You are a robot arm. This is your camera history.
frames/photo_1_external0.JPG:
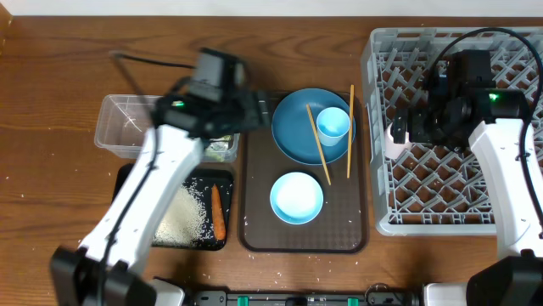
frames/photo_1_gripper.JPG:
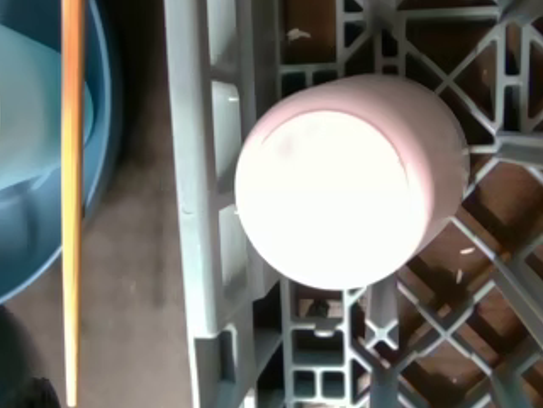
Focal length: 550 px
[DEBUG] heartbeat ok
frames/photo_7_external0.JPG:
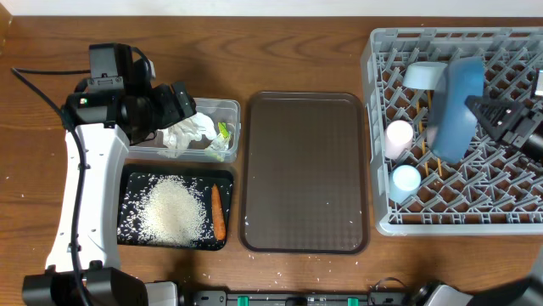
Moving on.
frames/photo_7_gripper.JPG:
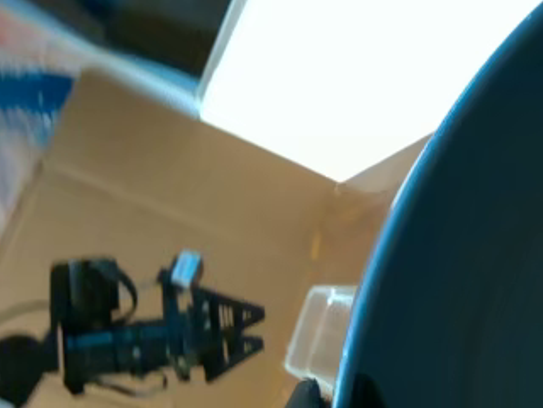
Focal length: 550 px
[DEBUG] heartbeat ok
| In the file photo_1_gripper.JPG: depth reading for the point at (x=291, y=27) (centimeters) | 24.2 |
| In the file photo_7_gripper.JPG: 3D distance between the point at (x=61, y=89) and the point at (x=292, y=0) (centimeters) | 63.1 |
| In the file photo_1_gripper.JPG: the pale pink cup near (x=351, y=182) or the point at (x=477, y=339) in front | pale pink cup near (x=351, y=182) |
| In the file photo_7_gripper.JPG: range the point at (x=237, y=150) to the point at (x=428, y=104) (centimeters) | 51.6 |
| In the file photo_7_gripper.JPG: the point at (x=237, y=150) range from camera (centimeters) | 123.4 |
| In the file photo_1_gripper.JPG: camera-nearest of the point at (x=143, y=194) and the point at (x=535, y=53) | point at (x=535, y=53) |
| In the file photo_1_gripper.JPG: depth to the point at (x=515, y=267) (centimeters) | 20.8 |
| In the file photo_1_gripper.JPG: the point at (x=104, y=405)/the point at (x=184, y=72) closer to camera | point at (x=184, y=72) |
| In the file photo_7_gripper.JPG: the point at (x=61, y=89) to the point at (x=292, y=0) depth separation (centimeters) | 43.9 |
